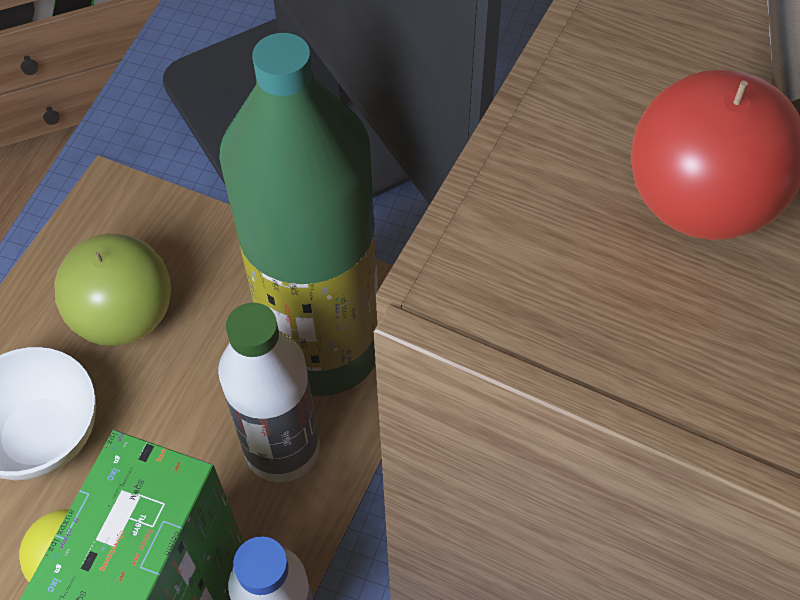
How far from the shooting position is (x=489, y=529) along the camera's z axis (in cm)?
53.6

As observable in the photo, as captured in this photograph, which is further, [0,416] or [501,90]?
[0,416]

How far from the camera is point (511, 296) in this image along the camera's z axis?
431 millimetres

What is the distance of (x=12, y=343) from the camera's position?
84.7cm

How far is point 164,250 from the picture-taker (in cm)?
89.1

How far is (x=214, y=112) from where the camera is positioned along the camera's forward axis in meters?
0.953

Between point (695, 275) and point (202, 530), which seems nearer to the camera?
point (695, 275)

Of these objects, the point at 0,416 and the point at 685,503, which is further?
the point at 0,416

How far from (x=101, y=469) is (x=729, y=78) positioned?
39.4 cm

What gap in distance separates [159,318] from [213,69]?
0.270 m

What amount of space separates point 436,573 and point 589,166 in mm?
278

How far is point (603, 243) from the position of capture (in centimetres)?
44.4

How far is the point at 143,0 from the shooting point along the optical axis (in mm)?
1798

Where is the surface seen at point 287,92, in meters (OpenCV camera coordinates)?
(-0.059, -0.109, 0.582)

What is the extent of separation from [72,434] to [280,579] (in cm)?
25.4

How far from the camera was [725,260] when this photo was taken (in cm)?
43.9

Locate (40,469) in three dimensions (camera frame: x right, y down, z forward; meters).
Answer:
(-0.243, 0.115, 0.748)
